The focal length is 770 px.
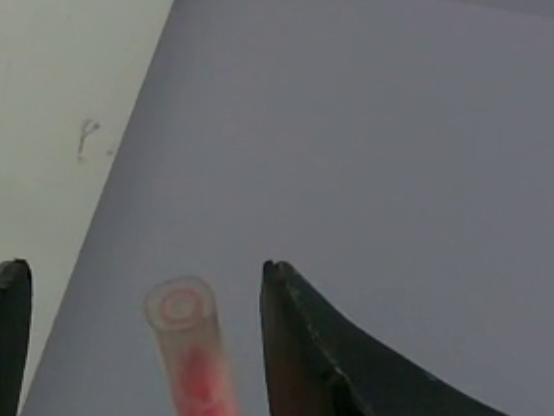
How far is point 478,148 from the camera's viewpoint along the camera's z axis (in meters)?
0.85

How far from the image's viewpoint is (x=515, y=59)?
0.87m

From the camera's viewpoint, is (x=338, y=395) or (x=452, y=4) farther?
(x=452, y=4)

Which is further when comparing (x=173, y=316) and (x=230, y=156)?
(x=230, y=156)

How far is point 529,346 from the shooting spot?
2.601 ft

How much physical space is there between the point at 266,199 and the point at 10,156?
32.7 centimetres

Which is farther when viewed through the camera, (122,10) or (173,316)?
(122,10)

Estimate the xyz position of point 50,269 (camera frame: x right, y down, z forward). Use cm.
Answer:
(-21.8, 6.0, 72.5)

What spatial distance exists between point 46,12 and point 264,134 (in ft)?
1.11

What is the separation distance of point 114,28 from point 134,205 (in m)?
0.22

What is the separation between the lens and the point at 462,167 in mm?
842

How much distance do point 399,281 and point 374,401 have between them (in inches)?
29.17

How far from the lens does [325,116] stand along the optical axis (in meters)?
0.86

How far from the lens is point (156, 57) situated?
896 millimetres

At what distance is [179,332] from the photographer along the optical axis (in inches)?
5.29

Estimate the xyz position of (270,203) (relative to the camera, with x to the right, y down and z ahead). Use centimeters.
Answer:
(-0.9, -0.6, 84.5)

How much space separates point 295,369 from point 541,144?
793 mm

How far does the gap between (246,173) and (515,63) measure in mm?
321

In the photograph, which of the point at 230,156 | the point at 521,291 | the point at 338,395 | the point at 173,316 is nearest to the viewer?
the point at 338,395

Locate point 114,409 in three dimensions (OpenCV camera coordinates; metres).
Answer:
(-0.170, 0.209, 0.802)

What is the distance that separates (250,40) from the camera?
0.90 meters

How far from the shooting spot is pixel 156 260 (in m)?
0.84

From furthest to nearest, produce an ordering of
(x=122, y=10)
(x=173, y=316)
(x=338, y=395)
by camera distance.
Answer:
(x=122, y=10) → (x=173, y=316) → (x=338, y=395)
